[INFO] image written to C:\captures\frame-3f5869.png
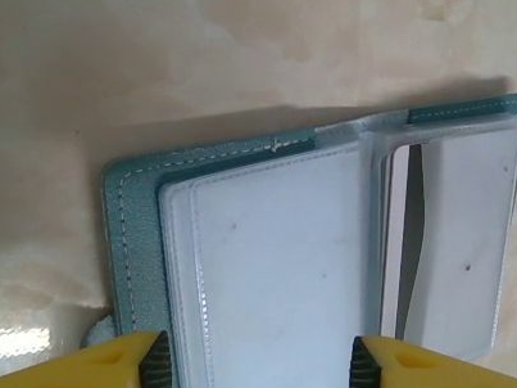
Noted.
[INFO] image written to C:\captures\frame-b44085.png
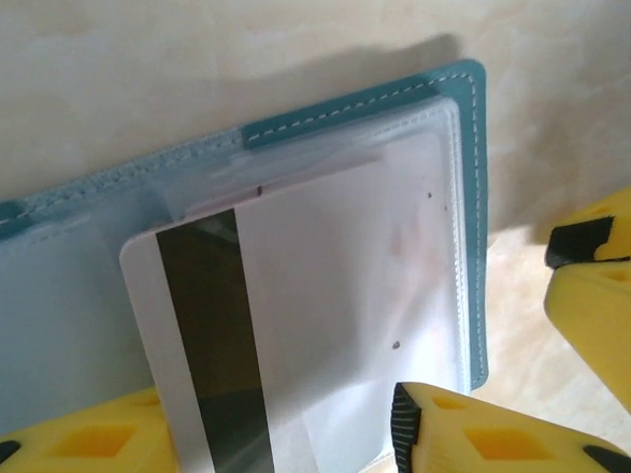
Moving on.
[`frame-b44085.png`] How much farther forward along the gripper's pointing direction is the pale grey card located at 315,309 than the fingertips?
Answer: 0.5 centimetres.
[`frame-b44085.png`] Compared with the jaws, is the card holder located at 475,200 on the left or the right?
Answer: Right.
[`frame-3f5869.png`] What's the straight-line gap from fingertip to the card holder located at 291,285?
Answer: 5.0 centimetres.
